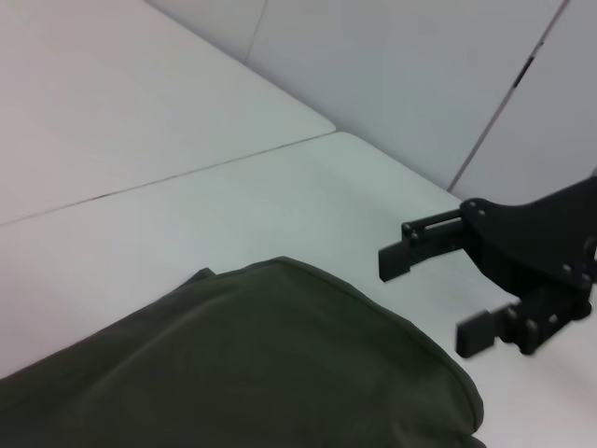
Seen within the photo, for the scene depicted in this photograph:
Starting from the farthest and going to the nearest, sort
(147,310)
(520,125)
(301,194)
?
(520,125) > (301,194) > (147,310)

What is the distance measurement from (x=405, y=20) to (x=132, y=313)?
587mm

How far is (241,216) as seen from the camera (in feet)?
1.72

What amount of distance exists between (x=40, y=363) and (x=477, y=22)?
25.59 inches

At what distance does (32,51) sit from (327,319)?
0.45 meters

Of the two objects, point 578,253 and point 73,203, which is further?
point 73,203

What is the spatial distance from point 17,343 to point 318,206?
349 millimetres

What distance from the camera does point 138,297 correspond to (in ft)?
1.26

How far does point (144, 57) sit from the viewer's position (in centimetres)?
75.5

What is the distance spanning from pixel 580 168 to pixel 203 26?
1.988 feet

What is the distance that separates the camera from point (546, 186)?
2.412ft

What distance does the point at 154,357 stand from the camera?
13.59 inches

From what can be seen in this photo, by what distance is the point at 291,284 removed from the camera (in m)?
0.45

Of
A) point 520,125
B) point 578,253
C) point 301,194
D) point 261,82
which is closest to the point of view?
point 578,253

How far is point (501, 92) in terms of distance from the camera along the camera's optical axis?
73.3 centimetres

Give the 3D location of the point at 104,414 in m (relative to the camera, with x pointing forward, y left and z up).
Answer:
(0.302, 0.099, -0.099)

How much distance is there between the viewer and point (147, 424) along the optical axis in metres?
0.31

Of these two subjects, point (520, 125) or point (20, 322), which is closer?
point (20, 322)

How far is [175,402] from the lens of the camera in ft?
1.07

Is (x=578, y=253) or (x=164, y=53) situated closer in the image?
(x=578, y=253)

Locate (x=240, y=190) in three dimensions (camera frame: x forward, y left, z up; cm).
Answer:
(56.4, 5.2, 3.7)

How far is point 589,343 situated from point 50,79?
0.62 meters

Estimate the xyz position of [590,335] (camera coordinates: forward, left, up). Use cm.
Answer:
(60.5, -31.4, -11.4)
